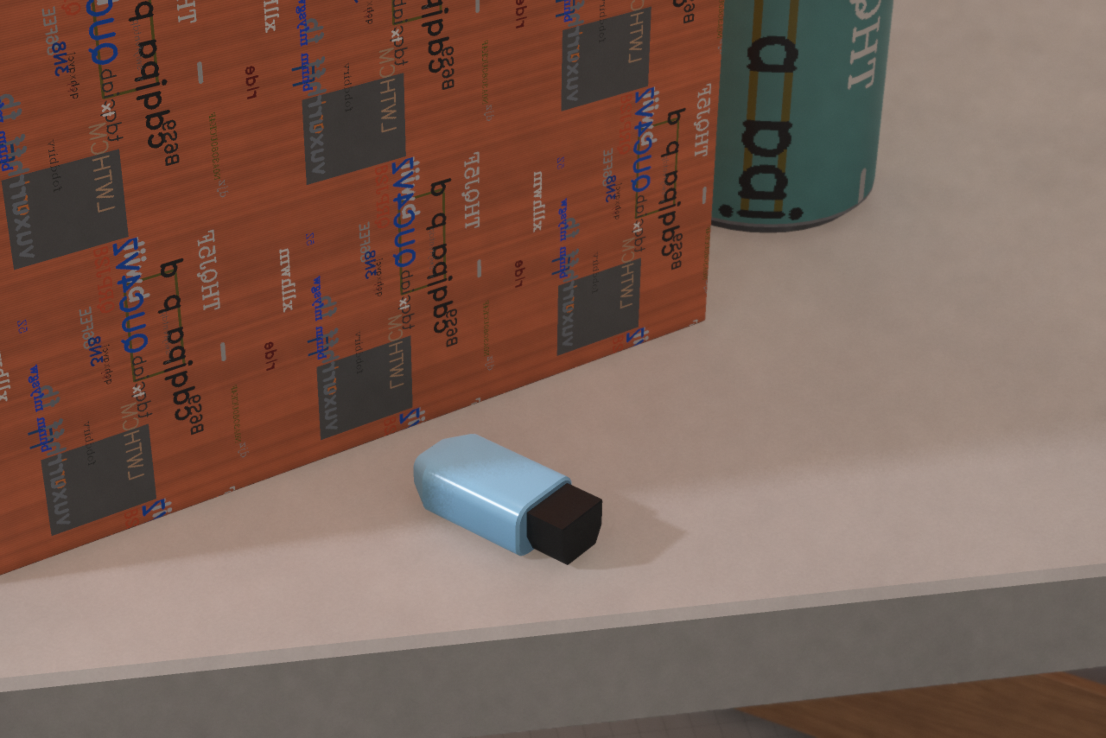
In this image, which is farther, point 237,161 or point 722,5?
point 722,5

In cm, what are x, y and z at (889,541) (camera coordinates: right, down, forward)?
(7.4, 3.8, 47.4)

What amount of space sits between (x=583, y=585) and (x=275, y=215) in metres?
0.103

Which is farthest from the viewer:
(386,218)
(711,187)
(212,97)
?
(711,187)

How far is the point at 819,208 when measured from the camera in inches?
23.08

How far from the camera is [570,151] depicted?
0.497 m

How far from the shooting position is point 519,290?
0.508 metres

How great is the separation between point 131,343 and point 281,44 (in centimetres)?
7.0

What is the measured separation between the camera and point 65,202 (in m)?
0.426

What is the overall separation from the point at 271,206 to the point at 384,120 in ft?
0.101

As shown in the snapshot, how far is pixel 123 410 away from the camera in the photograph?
1.500 ft

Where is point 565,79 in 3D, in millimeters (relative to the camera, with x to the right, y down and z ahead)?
(3, -65, 486)

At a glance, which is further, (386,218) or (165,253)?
(386,218)

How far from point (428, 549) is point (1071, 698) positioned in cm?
116.1

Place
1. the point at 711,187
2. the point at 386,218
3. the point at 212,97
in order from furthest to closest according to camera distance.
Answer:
1. the point at 711,187
2. the point at 386,218
3. the point at 212,97

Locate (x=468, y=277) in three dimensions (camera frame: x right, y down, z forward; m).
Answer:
(-0.020, -0.021, 0.497)

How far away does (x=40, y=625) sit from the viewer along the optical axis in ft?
1.463

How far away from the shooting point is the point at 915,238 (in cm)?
59.0

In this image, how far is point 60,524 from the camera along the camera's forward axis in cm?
46.2

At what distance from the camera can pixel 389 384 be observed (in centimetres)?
49.8

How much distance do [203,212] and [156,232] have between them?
11mm

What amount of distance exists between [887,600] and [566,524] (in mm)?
71
